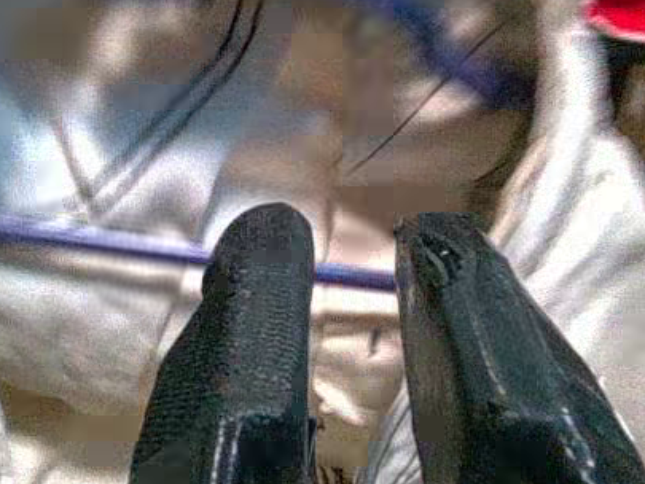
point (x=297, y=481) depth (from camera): 65 mm
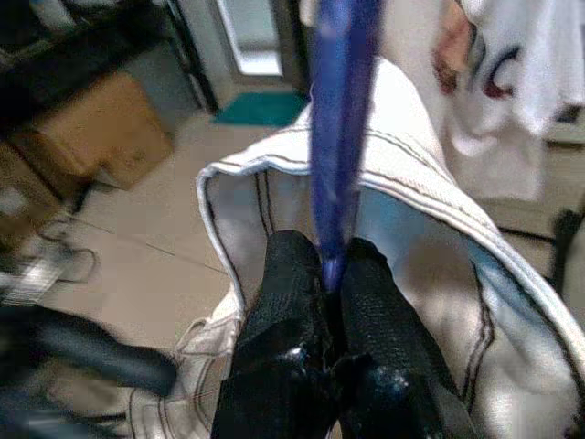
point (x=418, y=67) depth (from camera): 730 mm
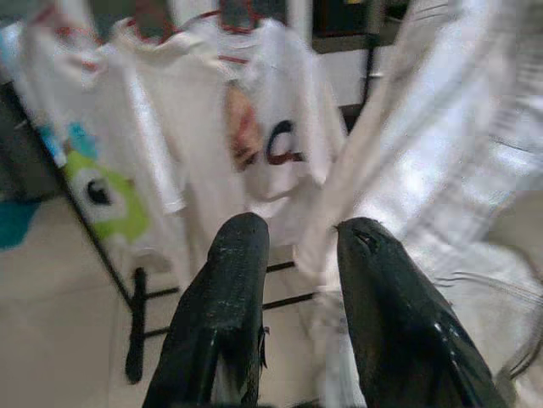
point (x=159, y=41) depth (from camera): 578 mm
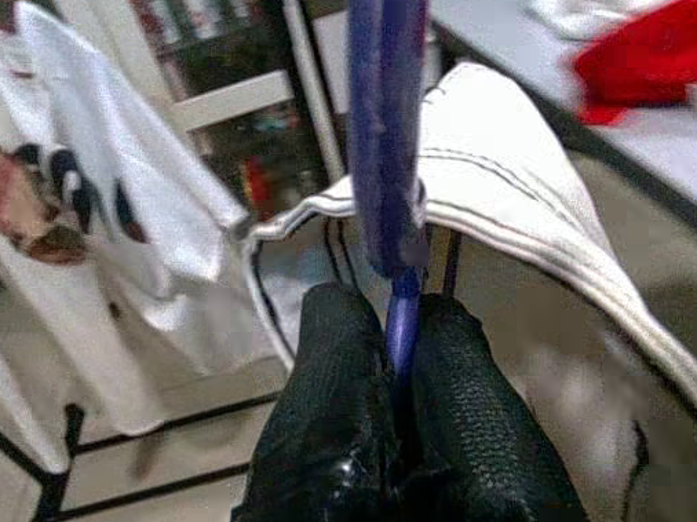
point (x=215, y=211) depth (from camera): 595 mm
